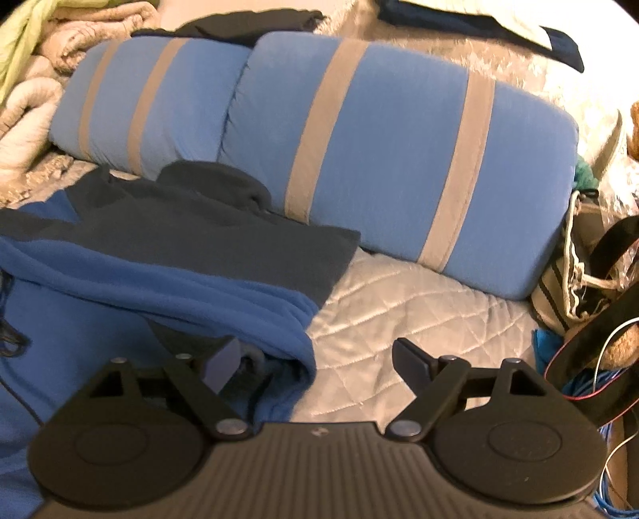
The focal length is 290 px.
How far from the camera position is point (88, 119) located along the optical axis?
18.25 inches

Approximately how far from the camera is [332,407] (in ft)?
0.75

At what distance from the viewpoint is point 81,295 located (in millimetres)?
222

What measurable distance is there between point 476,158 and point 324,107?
225 millimetres

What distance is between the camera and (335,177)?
0.41 metres

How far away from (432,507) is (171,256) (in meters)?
0.31

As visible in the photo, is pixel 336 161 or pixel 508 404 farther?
pixel 336 161

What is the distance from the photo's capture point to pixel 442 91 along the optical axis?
336 mm

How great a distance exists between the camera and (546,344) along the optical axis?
30.6cm

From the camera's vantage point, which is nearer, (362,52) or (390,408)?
(390,408)

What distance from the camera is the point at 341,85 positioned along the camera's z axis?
37.1cm

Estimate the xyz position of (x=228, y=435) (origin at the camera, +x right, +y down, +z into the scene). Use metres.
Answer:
(-0.019, 0.034, 0.053)

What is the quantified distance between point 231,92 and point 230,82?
0.02 meters

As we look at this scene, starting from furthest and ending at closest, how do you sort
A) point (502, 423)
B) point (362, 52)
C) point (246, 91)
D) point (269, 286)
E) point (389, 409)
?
point (246, 91)
point (362, 52)
point (269, 286)
point (389, 409)
point (502, 423)

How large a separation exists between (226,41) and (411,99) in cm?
37.6

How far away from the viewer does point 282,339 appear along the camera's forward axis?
0.21 m

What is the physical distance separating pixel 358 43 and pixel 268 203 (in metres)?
0.30

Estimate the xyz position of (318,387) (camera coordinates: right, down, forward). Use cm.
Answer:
(0.1, 10.2, 24.6)

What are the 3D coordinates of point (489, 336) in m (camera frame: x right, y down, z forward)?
(0.215, 0.083, 0.326)

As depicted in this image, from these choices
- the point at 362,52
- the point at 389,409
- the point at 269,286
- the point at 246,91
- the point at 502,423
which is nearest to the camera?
the point at 502,423

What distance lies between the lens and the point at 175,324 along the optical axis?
0.22 m

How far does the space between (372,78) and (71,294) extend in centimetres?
46.0

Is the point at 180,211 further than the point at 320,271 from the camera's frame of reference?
Yes
